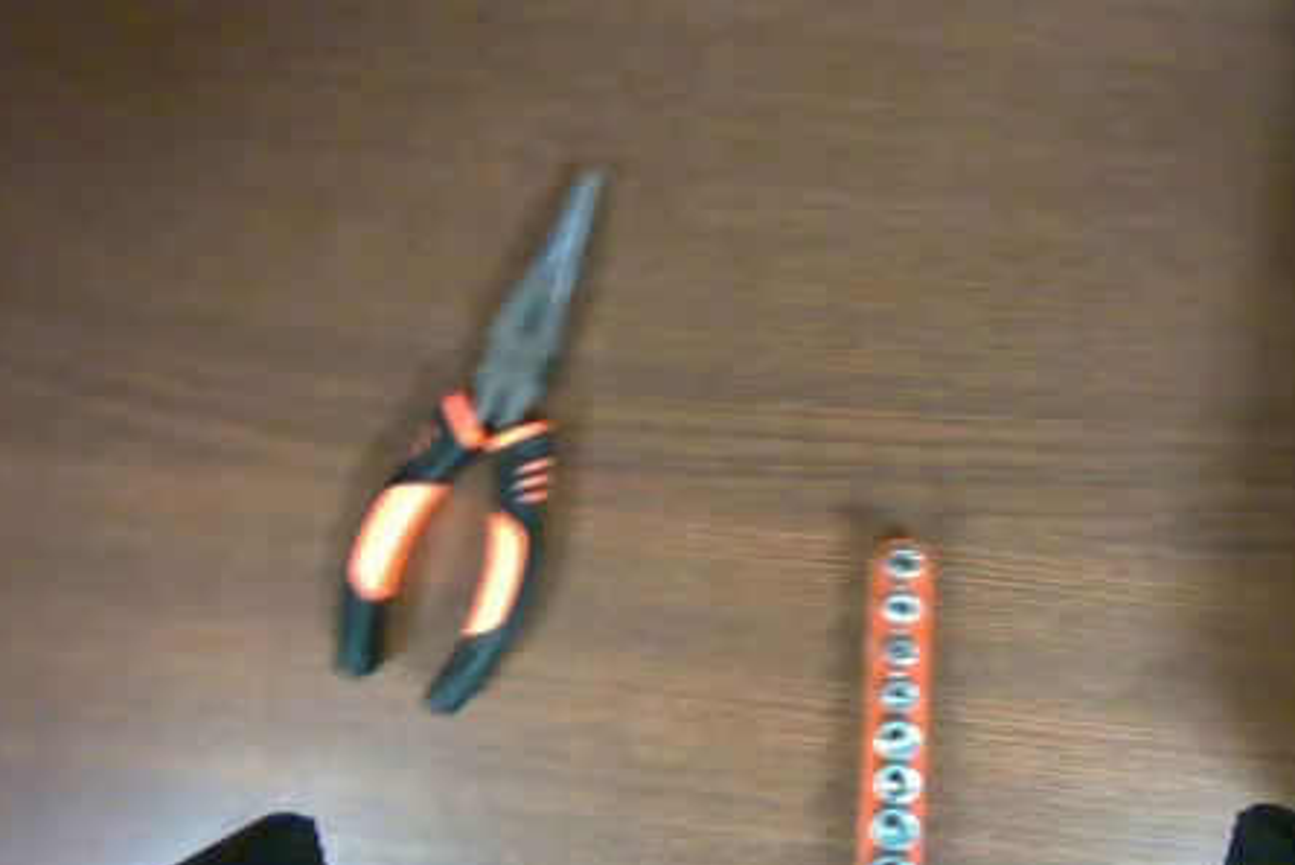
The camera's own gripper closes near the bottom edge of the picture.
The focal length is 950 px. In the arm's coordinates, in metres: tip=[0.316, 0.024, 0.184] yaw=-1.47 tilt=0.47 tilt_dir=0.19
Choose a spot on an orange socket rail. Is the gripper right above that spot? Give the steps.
Orange socket rail: at (900, 624)
Spot straight below the gripper: (809, 643)
Error right in the picture ≈ 0.027 m
Error up in the picture ≈ 0.006 m
Picture right, in the arm's axes = (cos(yaw), sin(yaw)) = (cos(-1.47), sin(-1.47)) = (0.101, -0.995)
Picture up, in the arm's axes = (-sin(yaw), cos(yaw)) = (0.995, 0.101)
Move = error right · picture right + error up · picture up = 0.027 · (0.101, -0.995) + 0.006 · (0.995, 0.101) = (0.009, -0.026) m
Target = tip + move = (0.316, 0.024) + (0.009, -0.026) = (0.325, -0.002) m
Distance to move = √(0.009² + (-0.026)²) = 0.028 m
Lined up (within 0.02 m)? 0.028 ≥ 0.02, so no
